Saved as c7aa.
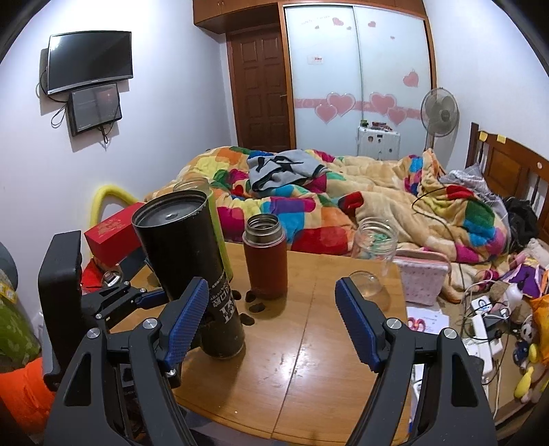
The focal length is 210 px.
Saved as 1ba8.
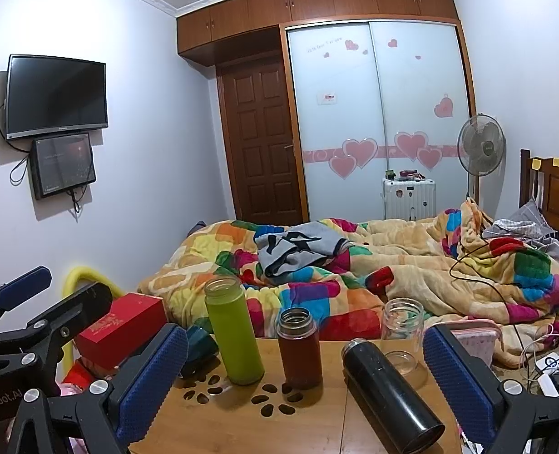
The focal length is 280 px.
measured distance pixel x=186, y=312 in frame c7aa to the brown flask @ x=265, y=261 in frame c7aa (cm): 20.3
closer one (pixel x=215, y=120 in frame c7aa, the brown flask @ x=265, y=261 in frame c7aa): brown flask @ x=265, y=261 in frame c7aa
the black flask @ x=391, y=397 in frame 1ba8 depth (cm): 28.5
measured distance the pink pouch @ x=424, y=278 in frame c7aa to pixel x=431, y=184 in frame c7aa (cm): 43.5
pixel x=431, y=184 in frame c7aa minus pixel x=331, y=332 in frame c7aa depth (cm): 36.8
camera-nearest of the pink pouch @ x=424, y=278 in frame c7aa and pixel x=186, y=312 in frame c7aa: pixel x=186, y=312 in frame c7aa
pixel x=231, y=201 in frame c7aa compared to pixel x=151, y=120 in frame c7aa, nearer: pixel x=231, y=201 in frame c7aa
